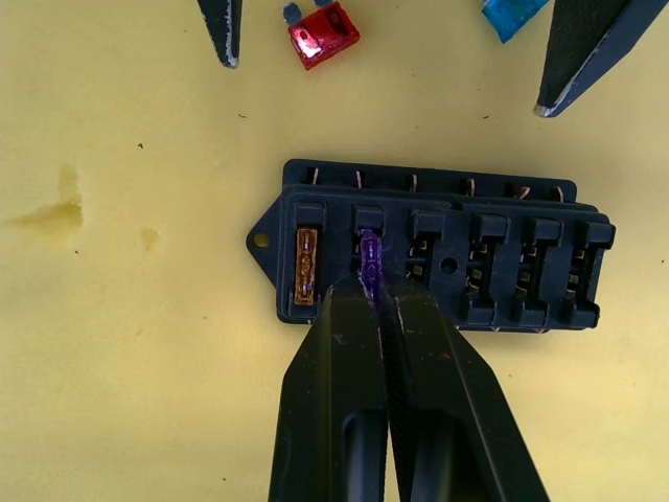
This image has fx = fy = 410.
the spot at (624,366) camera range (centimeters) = 15.3
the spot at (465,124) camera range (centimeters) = 13.3
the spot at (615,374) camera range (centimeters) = 15.3
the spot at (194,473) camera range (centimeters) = 13.5
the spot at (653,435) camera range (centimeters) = 16.0
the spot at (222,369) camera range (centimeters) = 13.2
